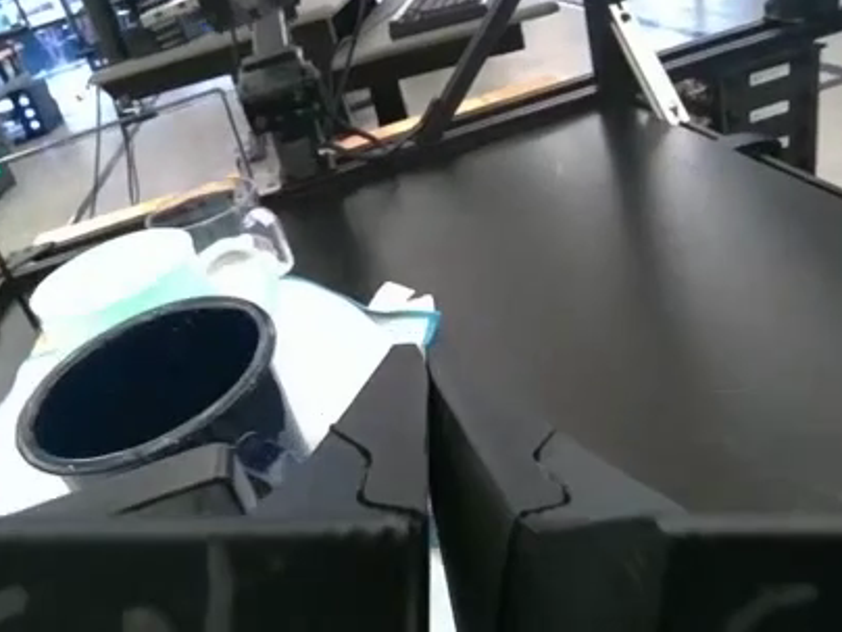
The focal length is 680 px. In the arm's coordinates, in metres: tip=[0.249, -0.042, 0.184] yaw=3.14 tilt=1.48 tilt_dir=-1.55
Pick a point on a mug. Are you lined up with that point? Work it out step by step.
Mug: pixel (153, 382)
Spot straight below the gripper: below the image
Offset right in the image ≈ -0.129 m
Offset up in the image ≈ 0.158 m
Image right, in the arm's axes = (cos(yaw), sin(yaw)) = (cos(3.14), sin(3.14)) = (-1.000, 0.002)
Image up, in the arm's axes = (-sin(yaw), cos(yaw)) = (-0.002, -1.000)
Move = offset right × image right + offset up × image up = -0.129 × (-1.000, 0.002) + 0.158 × (-0.002, -1.000) = (0.129, -0.158) m
Target = tip + move = (0.249, -0.042) + (0.129, -0.158) = (0.378, -0.200) m
Distance to move = √(0.129² + (-0.158)²) = 0.204 m
Lined up (within 0.02 m)? 0.204 ≥ 0.02, so no
